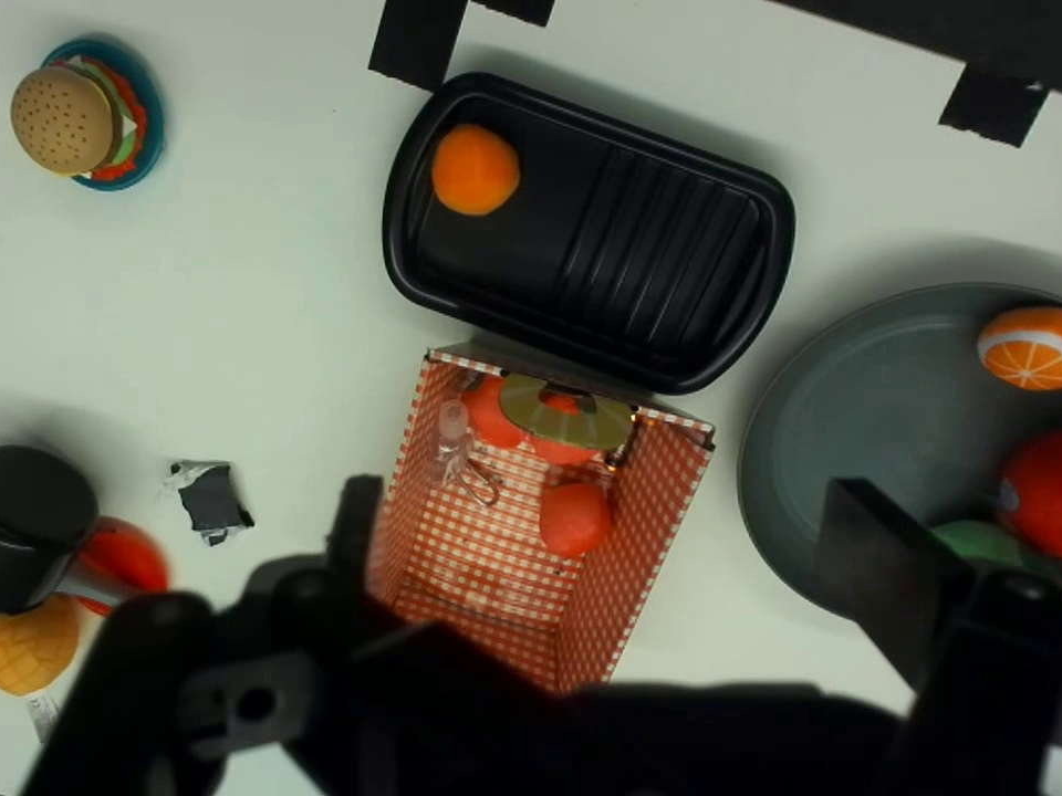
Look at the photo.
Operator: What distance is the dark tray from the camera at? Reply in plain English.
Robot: The dark tray sits about 53.5 centimeters away.
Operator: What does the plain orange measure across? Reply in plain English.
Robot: Roughly 5.6 centimeters.
